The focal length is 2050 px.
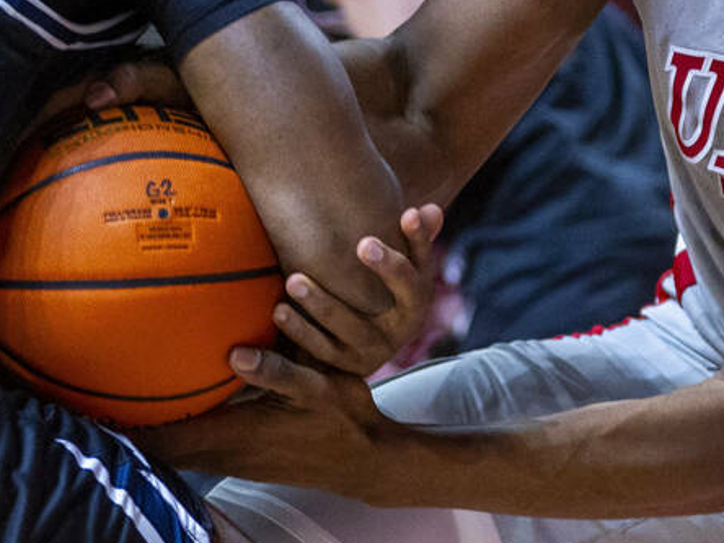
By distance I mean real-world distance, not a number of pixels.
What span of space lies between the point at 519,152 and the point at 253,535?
1.54 metres

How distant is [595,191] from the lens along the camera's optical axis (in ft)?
13.1

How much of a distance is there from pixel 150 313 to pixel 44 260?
127mm

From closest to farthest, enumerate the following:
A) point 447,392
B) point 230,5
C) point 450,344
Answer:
point 230,5, point 447,392, point 450,344

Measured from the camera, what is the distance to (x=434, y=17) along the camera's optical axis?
9.52 ft

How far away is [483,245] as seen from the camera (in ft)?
13.3

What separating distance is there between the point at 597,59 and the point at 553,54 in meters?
1.12

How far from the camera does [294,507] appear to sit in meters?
2.69

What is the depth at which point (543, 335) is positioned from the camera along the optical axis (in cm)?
389

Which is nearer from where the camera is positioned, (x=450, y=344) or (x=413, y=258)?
(x=413, y=258)

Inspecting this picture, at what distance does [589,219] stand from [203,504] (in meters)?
1.85

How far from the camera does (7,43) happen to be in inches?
83.8

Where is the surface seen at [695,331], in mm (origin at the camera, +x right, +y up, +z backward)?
(496, -90, -3039)

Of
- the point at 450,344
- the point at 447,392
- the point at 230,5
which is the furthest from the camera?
the point at 450,344

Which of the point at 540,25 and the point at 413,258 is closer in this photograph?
the point at 413,258

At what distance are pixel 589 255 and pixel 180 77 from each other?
182 centimetres

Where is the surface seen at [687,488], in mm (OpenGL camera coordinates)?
(390, -260, -2458)

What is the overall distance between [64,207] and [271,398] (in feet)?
1.12

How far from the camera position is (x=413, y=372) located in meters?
2.92

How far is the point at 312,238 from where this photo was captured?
2.21 meters

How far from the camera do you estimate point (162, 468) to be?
2.28 meters

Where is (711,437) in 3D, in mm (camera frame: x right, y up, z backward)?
(413, -196, -2420)

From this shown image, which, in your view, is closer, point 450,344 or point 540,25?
point 540,25
